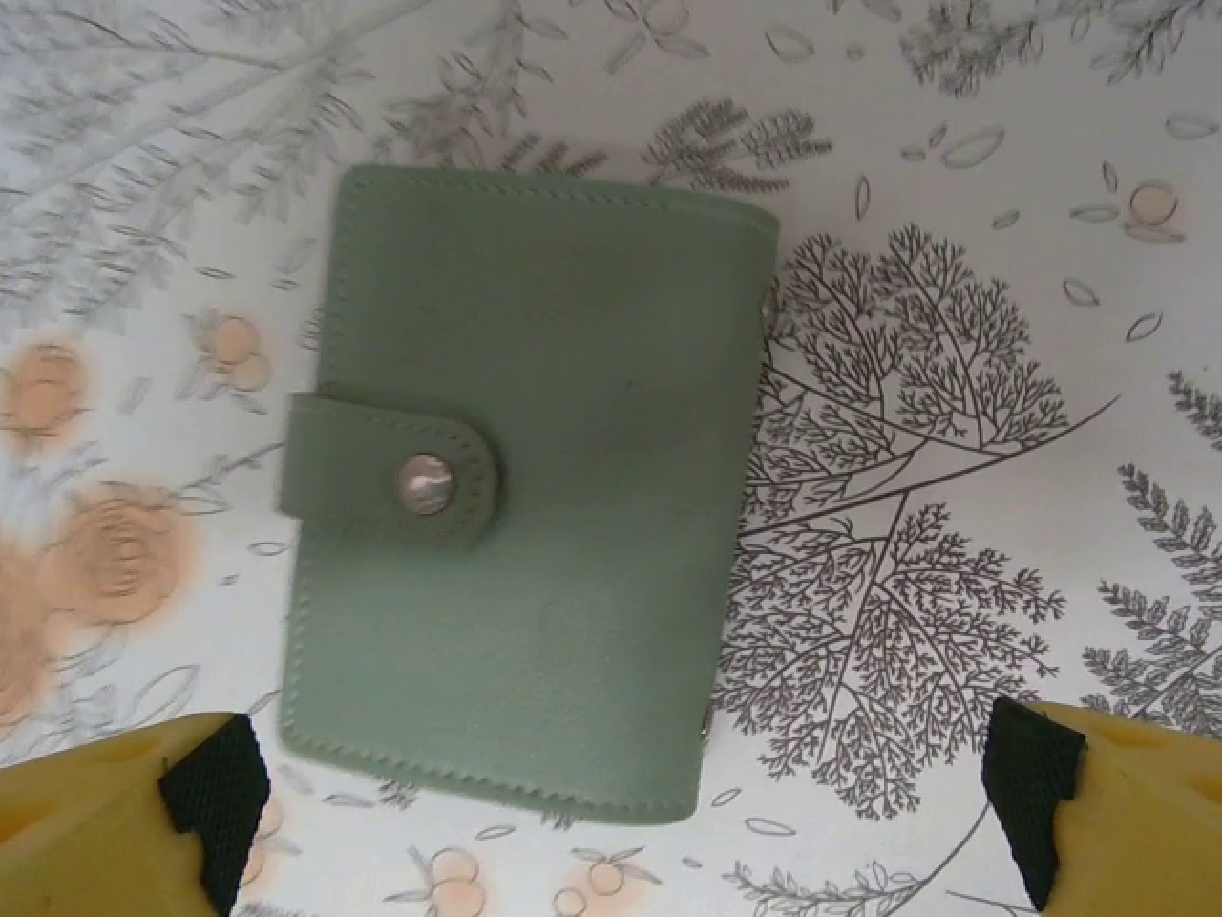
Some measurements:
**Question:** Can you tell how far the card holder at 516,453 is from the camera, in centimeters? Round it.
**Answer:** 12 cm, roughly.

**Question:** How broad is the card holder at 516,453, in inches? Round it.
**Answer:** My estimate is 3 in.

